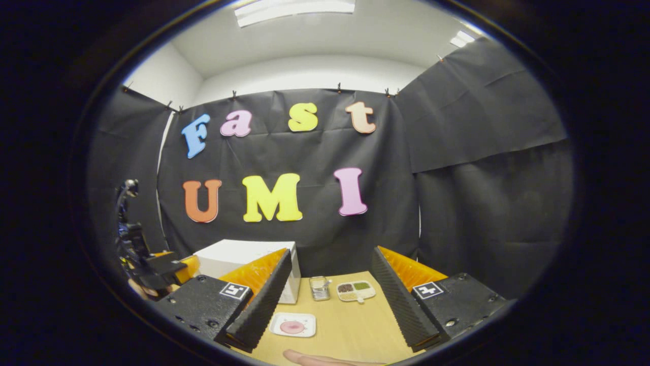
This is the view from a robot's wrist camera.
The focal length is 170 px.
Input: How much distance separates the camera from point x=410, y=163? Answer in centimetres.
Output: The camera is 99.4 centimetres from point x=410, y=163.
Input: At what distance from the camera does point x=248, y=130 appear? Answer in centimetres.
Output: Point x=248, y=130 sits about 91.5 centimetres away.
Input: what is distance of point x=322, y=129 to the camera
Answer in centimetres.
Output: Somewhere near 97.8 centimetres.
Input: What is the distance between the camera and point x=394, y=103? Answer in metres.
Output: Roughly 1.066 metres.
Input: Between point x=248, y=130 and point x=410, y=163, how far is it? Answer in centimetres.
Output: Roughly 110.1 centimetres in a straight line.
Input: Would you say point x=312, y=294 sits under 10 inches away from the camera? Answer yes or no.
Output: No
